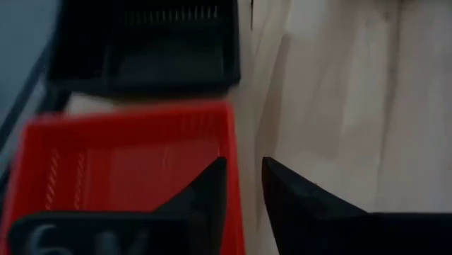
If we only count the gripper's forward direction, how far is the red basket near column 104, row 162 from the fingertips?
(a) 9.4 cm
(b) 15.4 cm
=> a
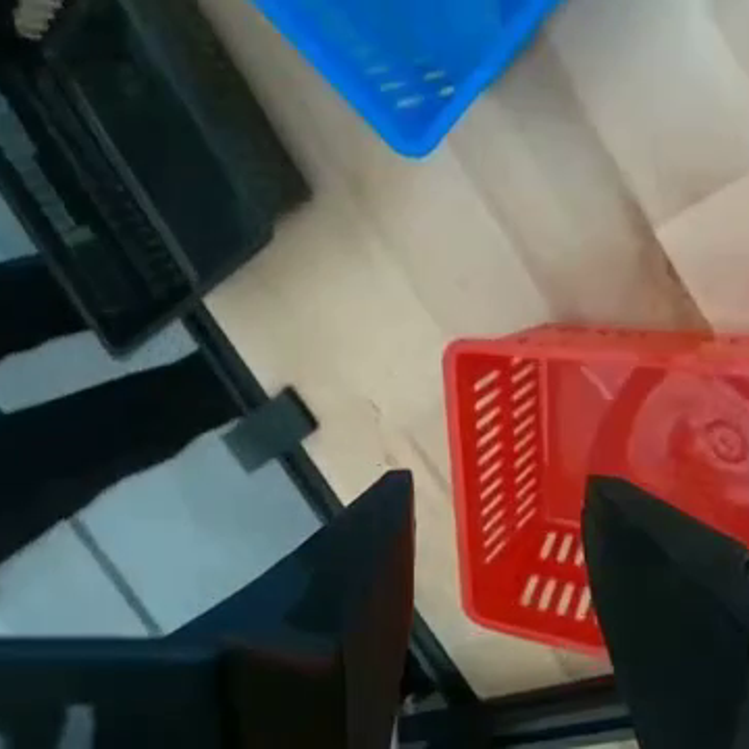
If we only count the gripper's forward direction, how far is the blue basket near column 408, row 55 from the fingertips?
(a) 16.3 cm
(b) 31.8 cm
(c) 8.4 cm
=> a
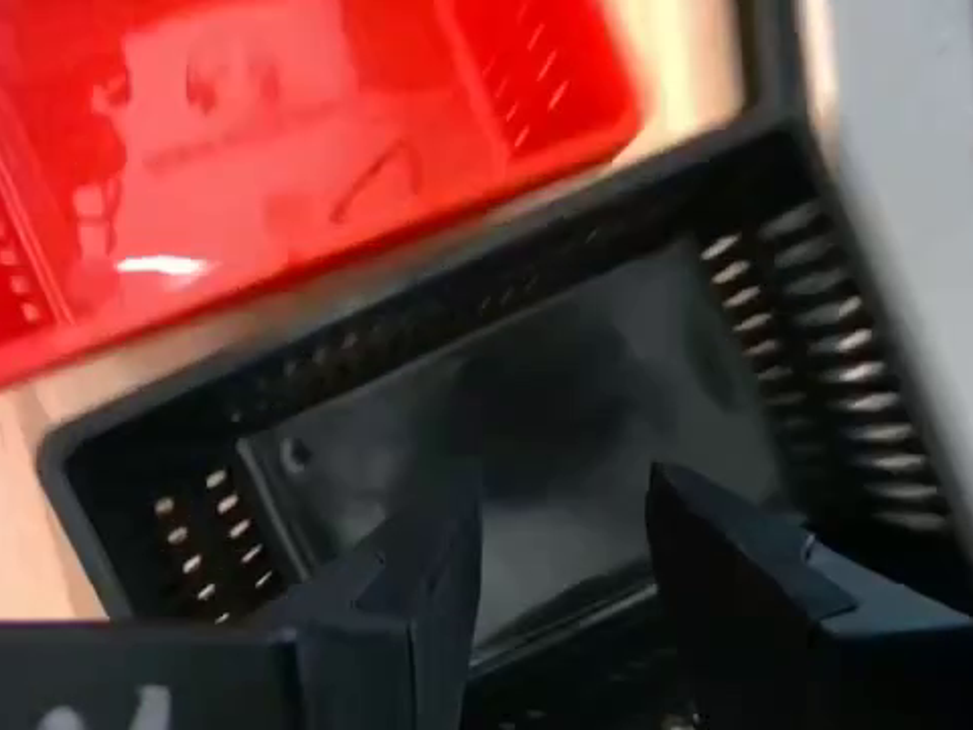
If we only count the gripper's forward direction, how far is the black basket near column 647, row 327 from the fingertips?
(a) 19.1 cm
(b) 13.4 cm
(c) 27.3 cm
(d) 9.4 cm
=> b
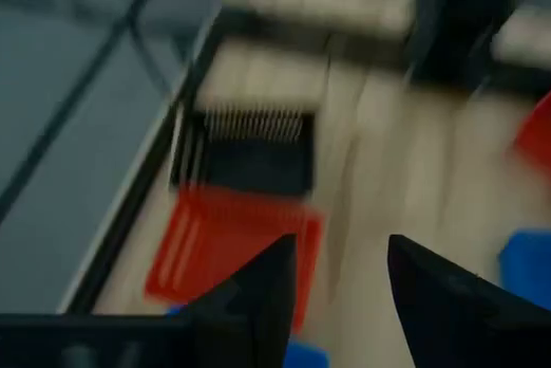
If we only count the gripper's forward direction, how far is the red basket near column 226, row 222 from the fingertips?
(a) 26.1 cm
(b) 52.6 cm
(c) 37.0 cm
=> a
